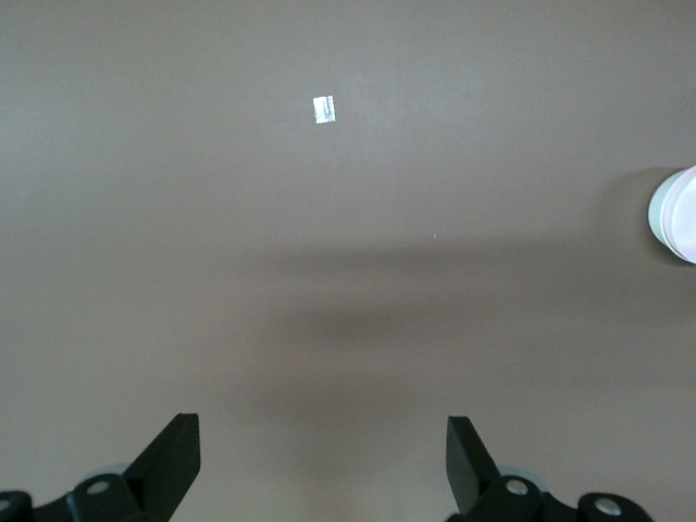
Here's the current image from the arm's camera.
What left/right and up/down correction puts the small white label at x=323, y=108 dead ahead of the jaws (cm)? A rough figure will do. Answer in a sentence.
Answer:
You'd go 2 cm left and 22 cm up.
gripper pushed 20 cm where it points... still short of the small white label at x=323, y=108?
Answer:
Yes
